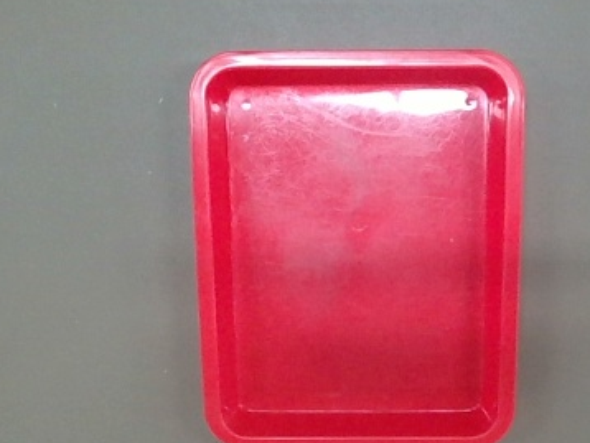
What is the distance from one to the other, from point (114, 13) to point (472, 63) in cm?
29.5

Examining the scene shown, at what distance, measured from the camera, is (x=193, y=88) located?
1.706ft

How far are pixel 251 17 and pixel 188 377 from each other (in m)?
0.316

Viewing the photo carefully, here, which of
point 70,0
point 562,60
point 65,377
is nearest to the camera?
point 562,60

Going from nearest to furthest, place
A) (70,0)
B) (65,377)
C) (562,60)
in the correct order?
(562,60) → (70,0) → (65,377)

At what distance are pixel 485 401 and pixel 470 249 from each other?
0.440 feet

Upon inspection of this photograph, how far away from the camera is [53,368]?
595mm

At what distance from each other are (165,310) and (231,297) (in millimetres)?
63

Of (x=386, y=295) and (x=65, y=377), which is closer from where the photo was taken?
(x=386, y=295)

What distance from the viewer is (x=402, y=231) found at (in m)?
0.538

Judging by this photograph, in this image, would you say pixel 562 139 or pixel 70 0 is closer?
pixel 562 139

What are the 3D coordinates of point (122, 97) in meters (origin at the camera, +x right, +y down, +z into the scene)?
(-0.142, -0.103, 0.559)

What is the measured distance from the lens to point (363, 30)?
52.6cm

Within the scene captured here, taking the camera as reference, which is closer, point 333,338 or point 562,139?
point 562,139

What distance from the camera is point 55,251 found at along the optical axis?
58.2 cm

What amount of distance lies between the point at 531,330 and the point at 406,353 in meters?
0.112

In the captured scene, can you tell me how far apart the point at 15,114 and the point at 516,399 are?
49.8 centimetres

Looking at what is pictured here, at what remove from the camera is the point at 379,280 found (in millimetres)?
545

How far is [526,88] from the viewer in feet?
1.682

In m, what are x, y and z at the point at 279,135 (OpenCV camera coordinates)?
(-0.012, -0.071, 0.543)

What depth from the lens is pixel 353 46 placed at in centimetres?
52.9

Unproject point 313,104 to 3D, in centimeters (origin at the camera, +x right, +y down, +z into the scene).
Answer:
(1.7, -9.7, 53.7)

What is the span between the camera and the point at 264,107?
54.2cm
